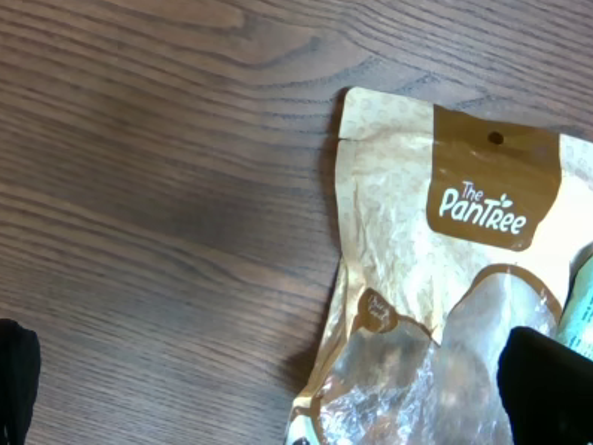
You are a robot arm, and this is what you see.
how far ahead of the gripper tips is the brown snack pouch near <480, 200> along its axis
0.130 m.

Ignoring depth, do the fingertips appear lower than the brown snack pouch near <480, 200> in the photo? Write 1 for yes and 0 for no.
1.

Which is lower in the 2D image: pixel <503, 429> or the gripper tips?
Pixel <503, 429>.

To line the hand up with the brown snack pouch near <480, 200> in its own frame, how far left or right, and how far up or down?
Right 0.103 m, then down 0.037 m.

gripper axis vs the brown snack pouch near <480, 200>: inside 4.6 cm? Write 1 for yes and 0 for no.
0

